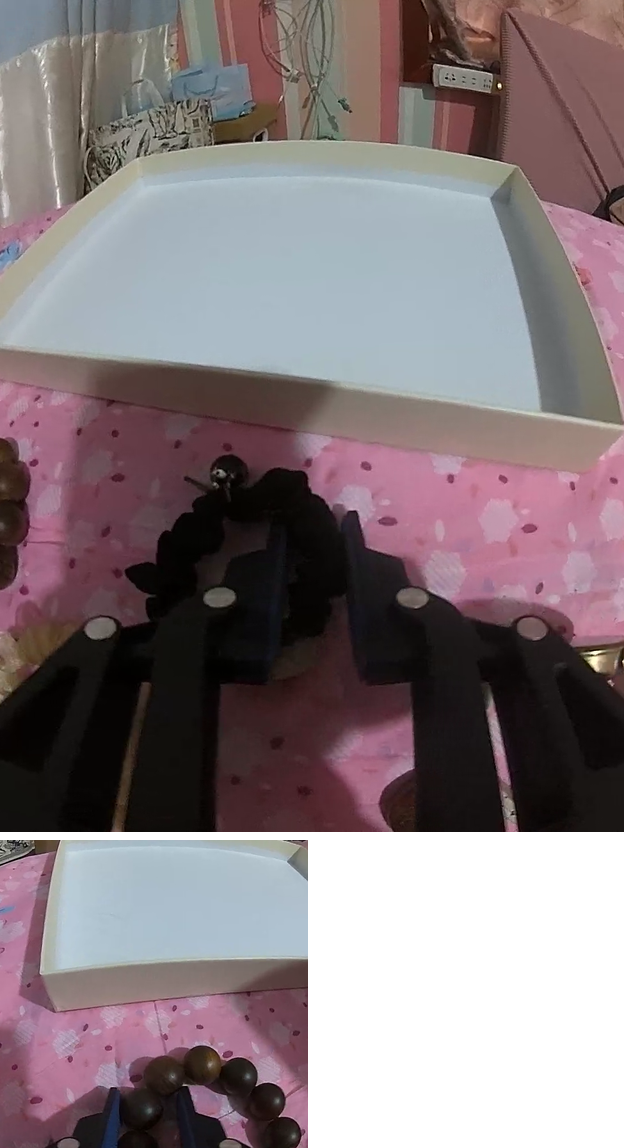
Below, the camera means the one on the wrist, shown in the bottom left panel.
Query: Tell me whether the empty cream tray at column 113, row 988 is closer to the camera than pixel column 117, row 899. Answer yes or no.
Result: Yes.
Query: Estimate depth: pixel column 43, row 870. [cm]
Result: 25.1
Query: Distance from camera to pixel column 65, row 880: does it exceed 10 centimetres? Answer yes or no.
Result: Yes.
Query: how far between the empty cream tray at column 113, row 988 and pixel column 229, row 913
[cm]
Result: 13.7
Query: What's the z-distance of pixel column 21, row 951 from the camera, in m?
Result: 0.172
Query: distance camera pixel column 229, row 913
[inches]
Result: 8.7
